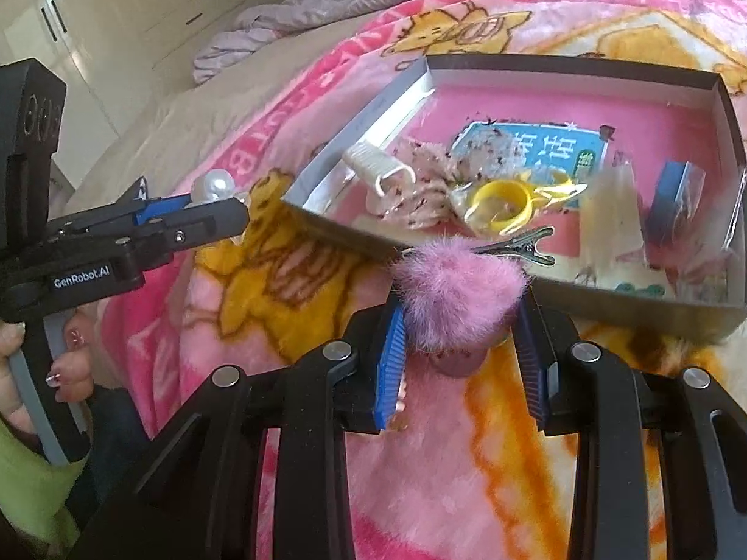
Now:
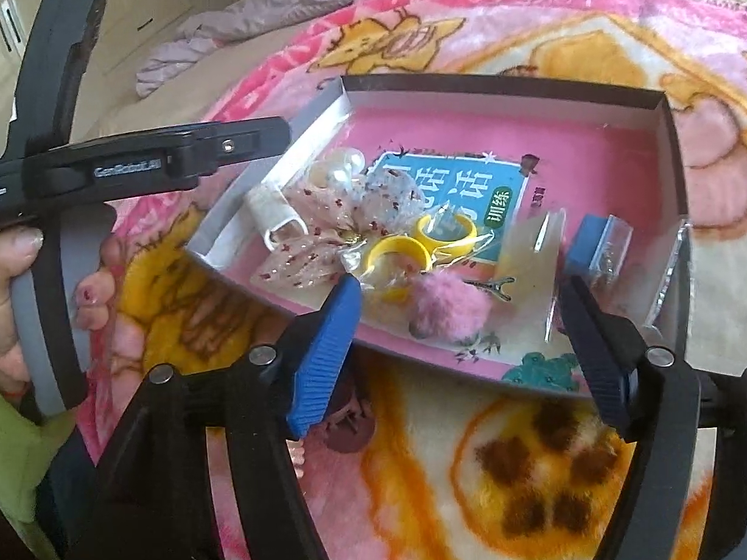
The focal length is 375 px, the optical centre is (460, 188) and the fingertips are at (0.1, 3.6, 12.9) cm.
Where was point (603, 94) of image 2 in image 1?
[667, 74]
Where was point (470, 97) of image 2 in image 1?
[549, 75]
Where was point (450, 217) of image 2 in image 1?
[543, 172]
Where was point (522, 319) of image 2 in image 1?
[612, 255]
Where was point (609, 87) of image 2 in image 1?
[672, 68]
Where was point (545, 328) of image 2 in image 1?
[633, 263]
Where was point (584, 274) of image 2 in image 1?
[669, 209]
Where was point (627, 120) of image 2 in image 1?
[687, 100]
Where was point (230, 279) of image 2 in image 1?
[334, 223]
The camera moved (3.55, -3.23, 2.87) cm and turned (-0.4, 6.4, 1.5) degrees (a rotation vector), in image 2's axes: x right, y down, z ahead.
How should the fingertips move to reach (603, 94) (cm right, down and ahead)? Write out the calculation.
Same point in image 1: (667, 74)
Lens distortion: too large to triangulate
Depth by eye ≈ 27.3 cm
Right of the camera ≈ 11.2 cm
Down from the camera ≈ -7.5 cm
Offset = (right, down, depth) - fingertips = (11.2, -7.5, 27.3) - (0.1, 3.6, 12.9) = (11.1, -11.1, 14.4) cm
If I closed now, would that point be between the fingertips? no
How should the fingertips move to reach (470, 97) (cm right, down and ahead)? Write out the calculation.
Same point in image 1: (549, 75)
Lens distortion: too large to triangulate
Depth by eye ≈ 31.8 cm
Right of the camera ≈ 0.8 cm
Down from the camera ≈ -7.9 cm
Offset = (right, down, depth) - fingertips = (0.8, -7.9, 31.8) - (0.1, 3.6, 12.9) = (0.7, -11.5, 18.9) cm
If I closed now, would that point be between the fingertips? no
